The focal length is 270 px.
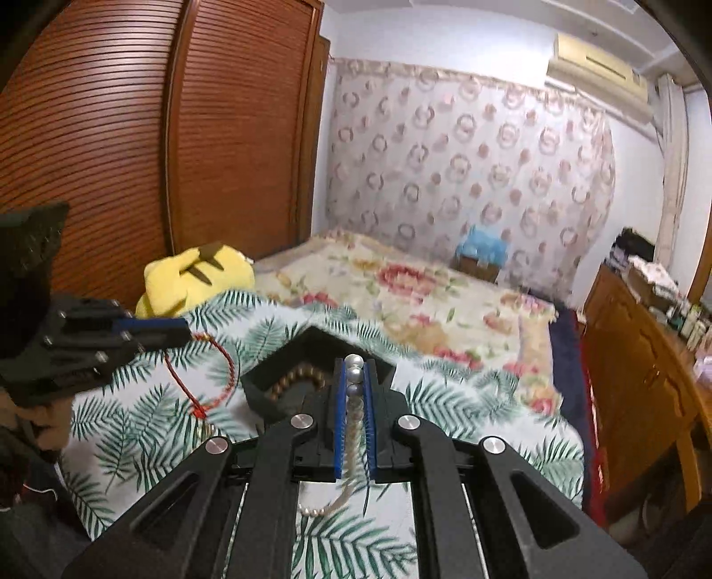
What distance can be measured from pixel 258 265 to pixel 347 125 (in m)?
1.603

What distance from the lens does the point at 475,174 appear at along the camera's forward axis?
1717 millimetres

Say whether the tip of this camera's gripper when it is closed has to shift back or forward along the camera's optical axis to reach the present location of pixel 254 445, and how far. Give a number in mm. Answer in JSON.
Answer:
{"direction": "back", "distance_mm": 59}

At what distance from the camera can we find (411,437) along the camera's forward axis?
0.237ft

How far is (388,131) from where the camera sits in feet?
6.030

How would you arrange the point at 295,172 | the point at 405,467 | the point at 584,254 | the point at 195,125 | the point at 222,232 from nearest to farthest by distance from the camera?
the point at 405,467 → the point at 195,125 → the point at 222,232 → the point at 295,172 → the point at 584,254

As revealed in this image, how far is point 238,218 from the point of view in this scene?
1.075m

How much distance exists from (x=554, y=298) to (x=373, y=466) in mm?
2267

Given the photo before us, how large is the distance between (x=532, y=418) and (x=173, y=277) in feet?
2.729

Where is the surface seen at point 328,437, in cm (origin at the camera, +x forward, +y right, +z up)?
(7.7, -0.8, -4.2)

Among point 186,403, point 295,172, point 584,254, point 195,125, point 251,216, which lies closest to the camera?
point 186,403

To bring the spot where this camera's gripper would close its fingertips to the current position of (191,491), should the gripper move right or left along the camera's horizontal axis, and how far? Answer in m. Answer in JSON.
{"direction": "left", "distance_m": 0.043}

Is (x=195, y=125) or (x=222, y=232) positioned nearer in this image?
(x=195, y=125)

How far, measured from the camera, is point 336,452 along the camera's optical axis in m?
0.072

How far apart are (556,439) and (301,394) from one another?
363mm

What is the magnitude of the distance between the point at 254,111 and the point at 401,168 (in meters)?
1.332

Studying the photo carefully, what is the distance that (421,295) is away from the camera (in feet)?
3.804

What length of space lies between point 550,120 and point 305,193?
1834 mm

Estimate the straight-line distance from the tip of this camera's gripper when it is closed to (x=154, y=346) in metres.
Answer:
0.133

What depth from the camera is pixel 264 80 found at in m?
0.836

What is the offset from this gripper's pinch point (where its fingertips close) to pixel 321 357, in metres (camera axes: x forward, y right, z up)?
(0.236, -0.046, -0.040)

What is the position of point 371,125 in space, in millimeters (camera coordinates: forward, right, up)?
(1868, 132, 1397)

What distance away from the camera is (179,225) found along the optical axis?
809 mm

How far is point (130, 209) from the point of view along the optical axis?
2.071 ft

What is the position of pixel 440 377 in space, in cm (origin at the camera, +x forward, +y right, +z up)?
(36.9, 12.2, -11.1)

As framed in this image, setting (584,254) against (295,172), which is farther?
(584,254)
